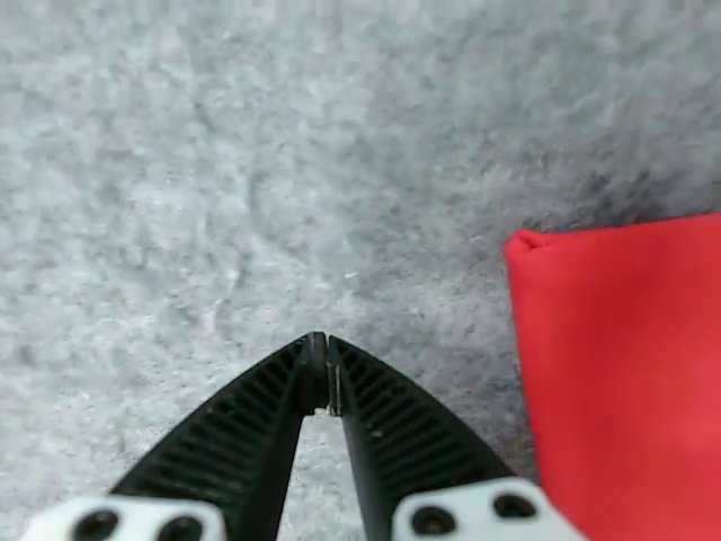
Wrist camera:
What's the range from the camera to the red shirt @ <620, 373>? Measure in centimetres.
12.3 centimetres.

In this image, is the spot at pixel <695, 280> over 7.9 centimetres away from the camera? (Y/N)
Y.

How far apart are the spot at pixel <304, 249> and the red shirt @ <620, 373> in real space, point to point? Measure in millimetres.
83 millimetres.

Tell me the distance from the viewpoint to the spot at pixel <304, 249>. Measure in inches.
5.3 inches.

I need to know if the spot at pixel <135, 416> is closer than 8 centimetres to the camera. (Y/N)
N.

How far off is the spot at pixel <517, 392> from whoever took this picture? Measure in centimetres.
15.6 centimetres.

